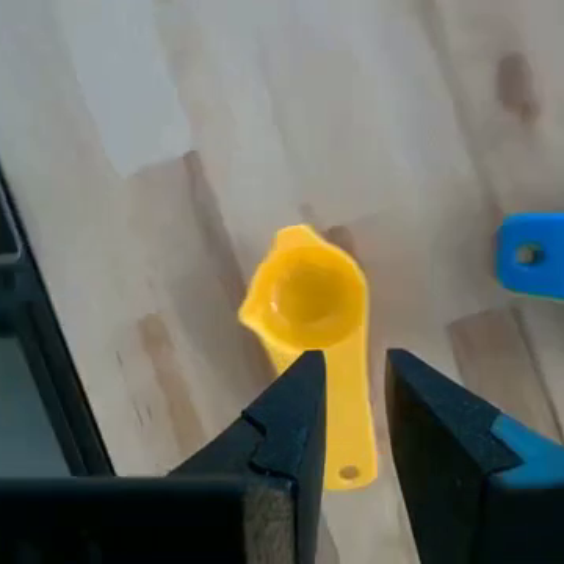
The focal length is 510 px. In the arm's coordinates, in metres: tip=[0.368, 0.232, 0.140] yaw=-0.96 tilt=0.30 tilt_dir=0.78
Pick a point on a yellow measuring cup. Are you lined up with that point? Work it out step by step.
Yellow measuring cup: pixel (306, 301)
Where the gripper would land: (348, 305)
Offset right in the image ~ -0.019 m
Offset up in the image ~ 0.000 m
Image right, in the arm's axes = (cos(yaw), sin(yaw)) = (cos(-0.96), sin(-0.96)) = (0.574, -0.819)
Image up, in the arm's axes = (-sin(yaw), cos(yaw)) = (0.819, 0.574)
Move = offset right * image right + offset up * image up = -0.019 * (0.574, -0.819) + 0.000 * (0.819, 0.574) = (-0.011, 0.016) m
Target = tip + move = (0.368, 0.232) + (-0.011, 0.016) = (0.357, 0.248) m
Distance to move = sqrt((-0.011)**2 + 0.016**2) = 0.019 m
Lined up (within 0.02 m)? 0.019 < 0.02, so yes
